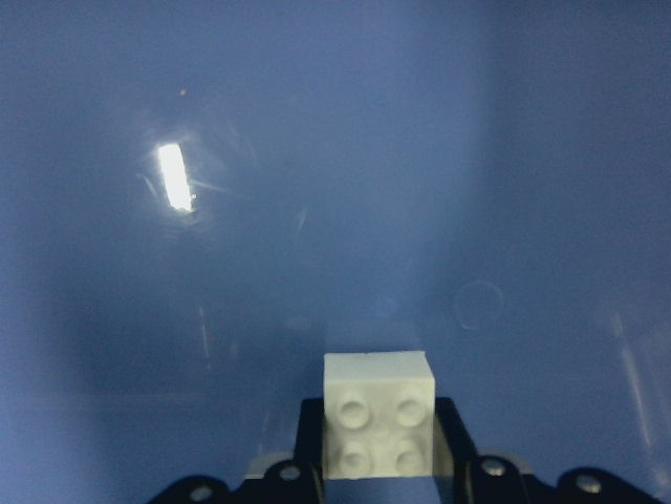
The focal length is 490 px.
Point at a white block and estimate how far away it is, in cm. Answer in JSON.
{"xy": [379, 394], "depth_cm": 14.0}
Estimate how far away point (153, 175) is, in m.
0.15
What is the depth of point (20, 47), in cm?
13.6
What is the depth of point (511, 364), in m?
0.16
